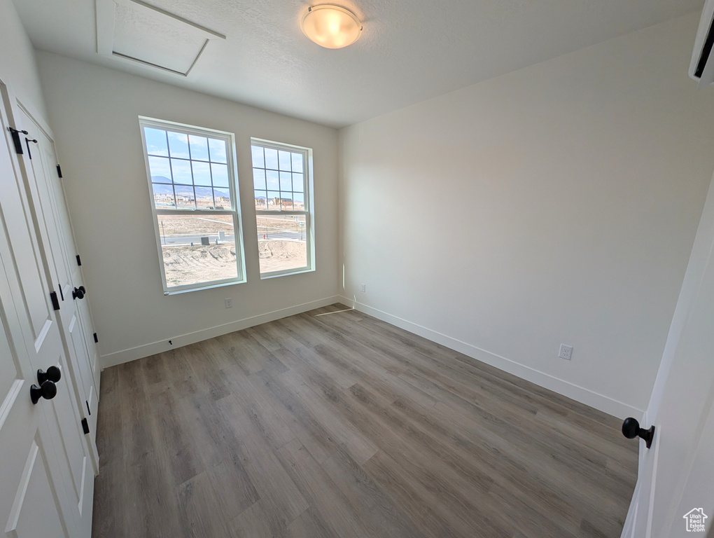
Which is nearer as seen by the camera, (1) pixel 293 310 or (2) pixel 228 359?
(2) pixel 228 359

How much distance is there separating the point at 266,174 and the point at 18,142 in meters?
2.30

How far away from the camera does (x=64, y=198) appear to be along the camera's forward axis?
6.97ft

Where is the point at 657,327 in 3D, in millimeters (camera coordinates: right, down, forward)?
(2016, 392, 1791)

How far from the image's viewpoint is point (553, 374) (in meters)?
2.27

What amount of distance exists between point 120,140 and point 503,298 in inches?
147

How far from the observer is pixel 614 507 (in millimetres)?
1381

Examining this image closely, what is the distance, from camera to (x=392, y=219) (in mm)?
3359

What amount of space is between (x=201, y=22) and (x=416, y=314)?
315 cm

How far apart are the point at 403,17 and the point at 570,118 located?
1.41 metres

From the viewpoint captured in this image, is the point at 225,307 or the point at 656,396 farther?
the point at 225,307

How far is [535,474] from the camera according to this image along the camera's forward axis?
1.56 meters

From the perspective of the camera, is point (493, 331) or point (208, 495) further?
point (493, 331)

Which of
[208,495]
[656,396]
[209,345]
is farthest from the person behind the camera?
[209,345]

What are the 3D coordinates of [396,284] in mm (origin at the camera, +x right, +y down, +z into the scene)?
(511, 203, 3449)

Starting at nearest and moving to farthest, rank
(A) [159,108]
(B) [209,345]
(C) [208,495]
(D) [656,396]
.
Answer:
(C) [208,495]
(D) [656,396]
(A) [159,108]
(B) [209,345]

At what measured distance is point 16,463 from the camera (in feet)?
2.22

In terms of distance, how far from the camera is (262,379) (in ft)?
7.84

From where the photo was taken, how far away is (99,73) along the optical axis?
221 centimetres

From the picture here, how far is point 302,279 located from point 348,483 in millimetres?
2746

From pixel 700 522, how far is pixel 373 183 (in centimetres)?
352

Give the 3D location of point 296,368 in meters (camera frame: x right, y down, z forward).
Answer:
(-0.58, 0.95, 2.56)

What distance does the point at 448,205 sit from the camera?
277 centimetres
